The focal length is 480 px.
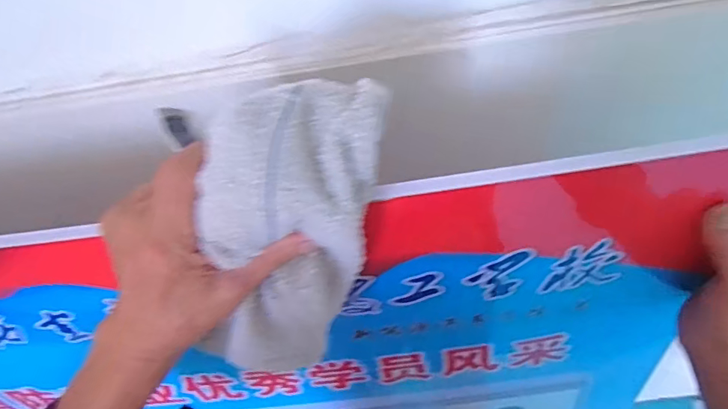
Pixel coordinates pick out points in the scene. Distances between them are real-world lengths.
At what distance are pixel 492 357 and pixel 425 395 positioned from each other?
124mm

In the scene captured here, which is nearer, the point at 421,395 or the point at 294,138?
the point at 294,138

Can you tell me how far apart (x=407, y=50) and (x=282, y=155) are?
20.3cm

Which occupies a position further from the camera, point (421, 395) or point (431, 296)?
point (421, 395)

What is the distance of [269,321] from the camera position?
30.9 cm

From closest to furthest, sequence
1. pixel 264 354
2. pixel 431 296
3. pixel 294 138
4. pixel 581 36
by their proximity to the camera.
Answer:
pixel 294 138, pixel 264 354, pixel 431 296, pixel 581 36

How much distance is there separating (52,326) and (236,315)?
0.651ft

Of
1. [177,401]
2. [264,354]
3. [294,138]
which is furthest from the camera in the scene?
[177,401]

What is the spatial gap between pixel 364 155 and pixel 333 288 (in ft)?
0.321

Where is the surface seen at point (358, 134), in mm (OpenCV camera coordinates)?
(-3, -35, 242)

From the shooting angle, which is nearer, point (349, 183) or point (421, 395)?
point (349, 183)

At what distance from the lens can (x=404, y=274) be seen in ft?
1.141

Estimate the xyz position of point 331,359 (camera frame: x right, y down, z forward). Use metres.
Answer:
(-0.029, 0.139, 0.433)

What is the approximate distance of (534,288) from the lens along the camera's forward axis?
1.191 ft

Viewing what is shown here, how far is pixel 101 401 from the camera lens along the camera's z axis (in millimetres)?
280

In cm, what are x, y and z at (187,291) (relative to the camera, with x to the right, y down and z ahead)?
(-9.5, 4.6, 25.9)

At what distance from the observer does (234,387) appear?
472mm

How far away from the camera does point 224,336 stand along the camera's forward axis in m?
0.302

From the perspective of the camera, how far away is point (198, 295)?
26.4 centimetres

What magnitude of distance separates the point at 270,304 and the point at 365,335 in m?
0.125

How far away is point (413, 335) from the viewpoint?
0.408 metres

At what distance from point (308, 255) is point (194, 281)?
66mm

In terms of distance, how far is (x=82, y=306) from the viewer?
39.0cm
